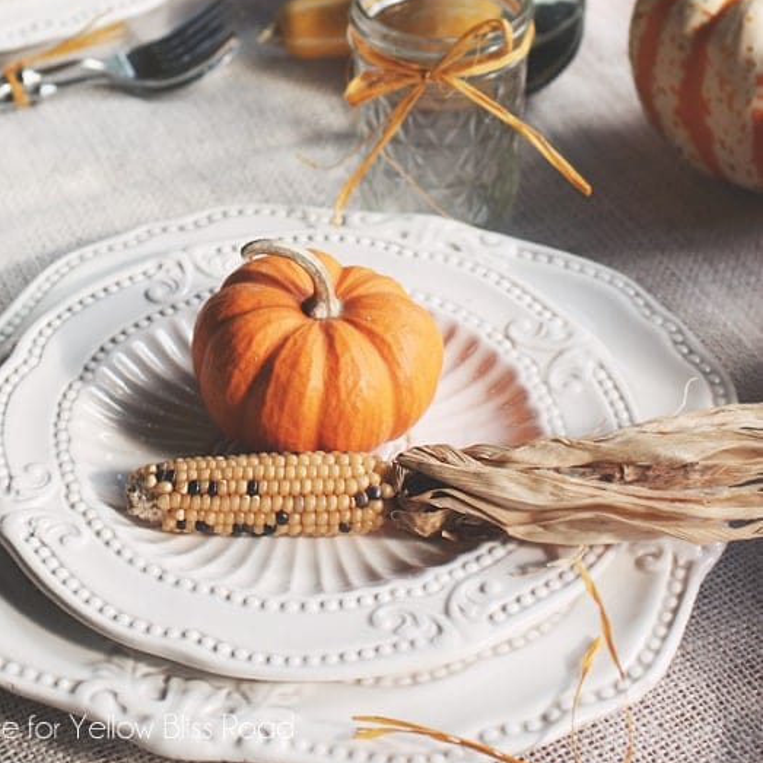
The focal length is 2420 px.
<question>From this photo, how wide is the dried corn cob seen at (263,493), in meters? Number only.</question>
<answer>0.027</answer>
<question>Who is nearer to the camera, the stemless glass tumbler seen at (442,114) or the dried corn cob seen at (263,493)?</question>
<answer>dried corn cob</answer>
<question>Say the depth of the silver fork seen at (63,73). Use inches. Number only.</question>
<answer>42.1</answer>
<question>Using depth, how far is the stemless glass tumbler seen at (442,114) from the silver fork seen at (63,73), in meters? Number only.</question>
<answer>0.182</answer>
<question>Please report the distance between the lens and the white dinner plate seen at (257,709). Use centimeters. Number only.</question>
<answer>76.5</answer>
